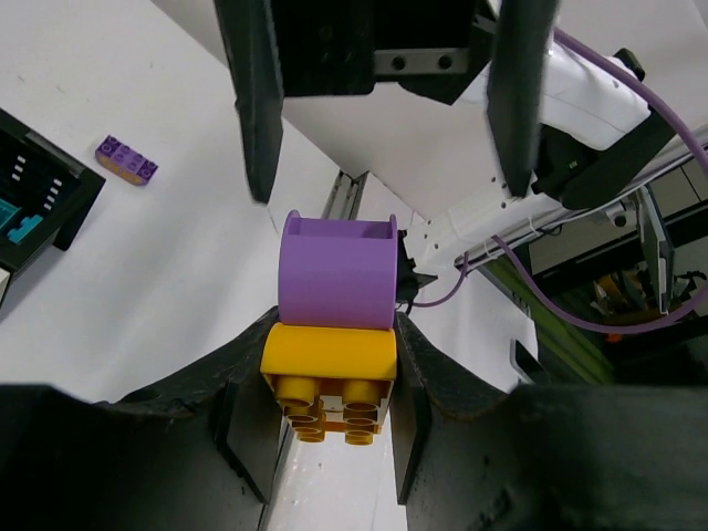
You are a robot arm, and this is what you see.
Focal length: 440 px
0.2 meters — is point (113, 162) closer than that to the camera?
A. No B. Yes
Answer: A
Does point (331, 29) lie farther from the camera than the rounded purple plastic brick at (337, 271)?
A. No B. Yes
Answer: B
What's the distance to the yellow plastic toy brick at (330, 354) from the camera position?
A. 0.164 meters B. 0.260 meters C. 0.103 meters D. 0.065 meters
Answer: C
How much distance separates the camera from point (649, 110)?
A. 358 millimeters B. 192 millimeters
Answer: A
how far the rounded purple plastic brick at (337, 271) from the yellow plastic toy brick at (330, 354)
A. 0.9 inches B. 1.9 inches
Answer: A
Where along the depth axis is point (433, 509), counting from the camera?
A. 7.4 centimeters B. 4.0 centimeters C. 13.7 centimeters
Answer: A
